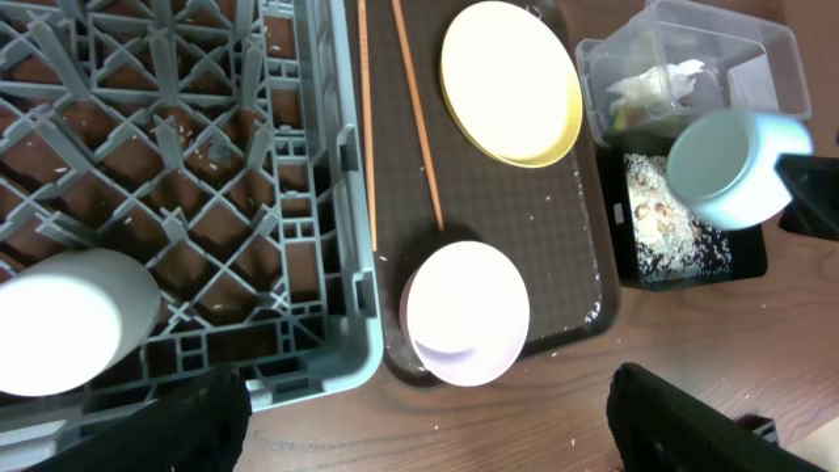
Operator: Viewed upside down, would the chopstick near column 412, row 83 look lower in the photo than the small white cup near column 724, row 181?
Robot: yes
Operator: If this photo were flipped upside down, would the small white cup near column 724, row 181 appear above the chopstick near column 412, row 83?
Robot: yes
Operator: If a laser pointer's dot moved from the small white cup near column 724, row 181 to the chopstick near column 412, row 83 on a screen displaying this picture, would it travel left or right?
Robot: left
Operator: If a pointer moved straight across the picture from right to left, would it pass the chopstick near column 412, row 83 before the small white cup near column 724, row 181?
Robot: no
